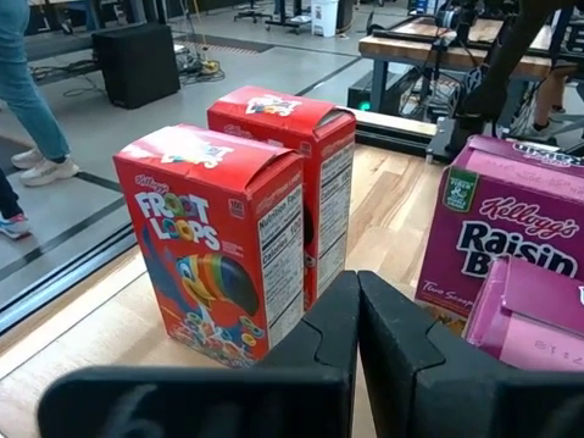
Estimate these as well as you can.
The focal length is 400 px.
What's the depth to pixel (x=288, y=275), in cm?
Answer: 19 cm.
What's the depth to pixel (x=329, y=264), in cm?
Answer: 25 cm.
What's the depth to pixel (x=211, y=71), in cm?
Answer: 416 cm.
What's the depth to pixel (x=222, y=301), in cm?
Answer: 19 cm.
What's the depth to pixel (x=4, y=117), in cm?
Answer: 327 cm.
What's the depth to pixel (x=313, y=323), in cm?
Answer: 7 cm.
